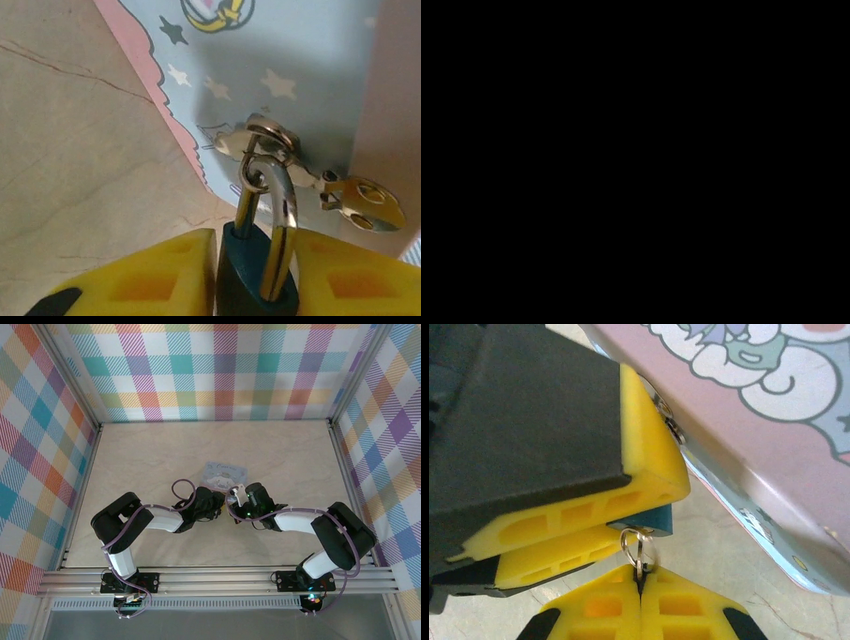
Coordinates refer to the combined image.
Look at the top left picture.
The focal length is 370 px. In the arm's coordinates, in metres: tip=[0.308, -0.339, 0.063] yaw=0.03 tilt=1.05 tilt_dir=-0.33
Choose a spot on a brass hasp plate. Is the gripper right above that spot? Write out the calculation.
Brass hasp plate: pixel (366, 204)
Where the gripper would land: (128, 176)
Offset right in the picture ≈ 0.009 m
Offset up in the picture ≈ 0.025 m, after correcting for the viewing angle (in raw pixels, the point is below the landing spot)
Picture right, in the arm's axes = (cos(yaw), sin(yaw)) = (cos(0.03), sin(0.03)) = (1.000, 0.030)
Picture up, in the arm's axes = (-sin(yaw), cos(yaw)) = (-0.030, 1.000)
Move = offset right × picture right + offset up × picture up = 0.009 × (1.000, 0.030) + 0.025 × (-0.030, 1.000) = (0.008, 0.025) m
Target = tip + move = (0.308, -0.339) + (0.008, 0.025) = (0.316, -0.314) m
Distance to move = √(0.008² + 0.025²) = 0.026 m
Lined up (within 0.02 m)? 0.026 ≥ 0.02, so no
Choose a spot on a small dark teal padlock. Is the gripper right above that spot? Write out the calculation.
Small dark teal padlock: pixel (244, 279)
Where the gripper would land: (128, 176)
Offset right in the picture ≈ -0.011 m, after correcting for the viewing angle (in raw pixels, the point is right of the landing spot)
Offset up in the picture ≈ 0.009 m, after correcting for the viewing angle (in raw pixels, the point is below the landing spot)
Picture right, in the arm's axes = (cos(yaw), sin(yaw)) = (cos(0.03), sin(0.03)) = (1.000, 0.030)
Picture up, in the arm's axes = (-sin(yaw), cos(yaw)) = (-0.030, 1.000)
Move = offset right × picture right + offset up × picture up = -0.011 × (1.000, 0.030) + 0.009 × (-0.030, 1.000) = (-0.011, 0.009) m
Target = tip + move = (0.308, -0.339) + (-0.011, 0.009) = (0.297, -0.330) m
Distance to move = √((-0.011)² + 0.009²) = 0.014 m
Lined up (within 0.02 m)? 0.014 < 0.02, so yes
